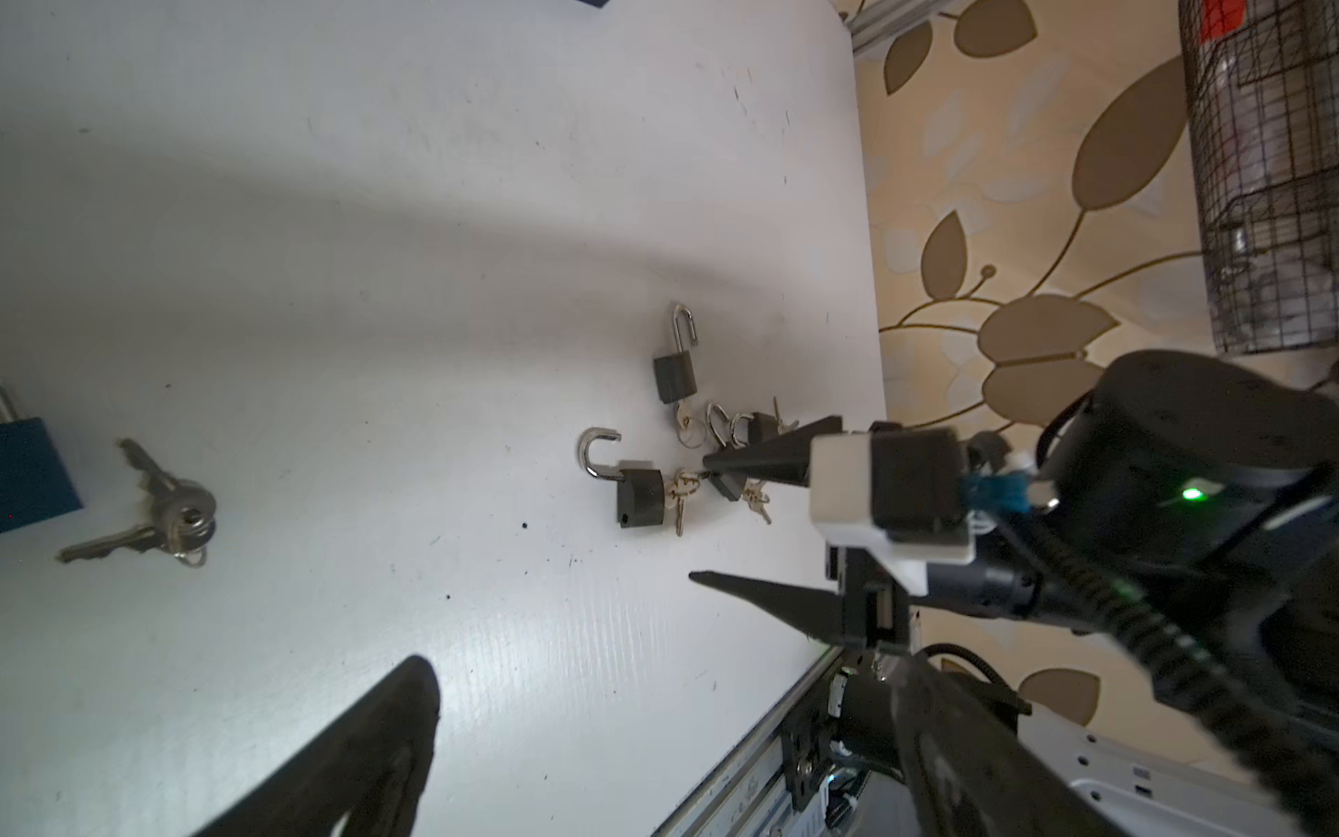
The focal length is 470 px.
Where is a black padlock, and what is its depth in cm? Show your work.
Location: (676, 385)
Opposite edges: (675, 402), (676, 304)
Size in pixels = √((676 − 675)² + (402 − 304)²) = 98 px
True size ≈ 6.7 cm
Distance from the camera = focal length × true size ÷ size in pixels = 470 × 6.7 ÷ 98 = 32.1 cm
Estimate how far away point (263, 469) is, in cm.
15.8
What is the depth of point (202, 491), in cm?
14.6
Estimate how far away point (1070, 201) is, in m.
0.563
